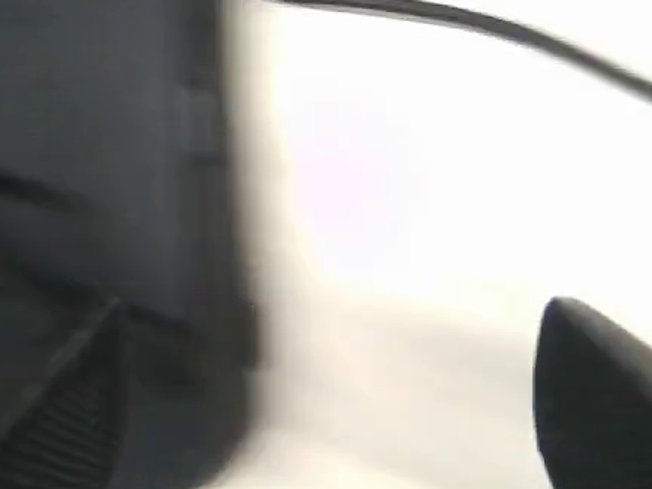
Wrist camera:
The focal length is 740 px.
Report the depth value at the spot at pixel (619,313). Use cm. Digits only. 27.8
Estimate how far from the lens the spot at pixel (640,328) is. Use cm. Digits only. 27.6
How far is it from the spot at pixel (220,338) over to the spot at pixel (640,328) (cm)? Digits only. 15.2
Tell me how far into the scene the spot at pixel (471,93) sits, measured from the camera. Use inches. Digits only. 11.3
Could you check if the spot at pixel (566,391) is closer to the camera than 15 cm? Yes
